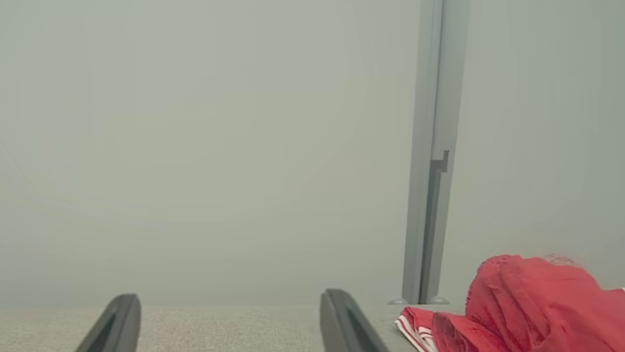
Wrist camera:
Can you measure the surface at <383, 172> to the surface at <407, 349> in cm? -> The Euclidean distance from the surface at <383, 172> to the surface at <407, 349> measures 42.0 centimeters.
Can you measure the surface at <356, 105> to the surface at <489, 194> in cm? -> The Euclidean distance from the surface at <356, 105> to the surface at <489, 194> measures 27.0 centimeters.
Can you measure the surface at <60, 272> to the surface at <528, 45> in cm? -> The Euclidean distance from the surface at <60, 272> to the surface at <528, 45> measures 88.6 centimeters.
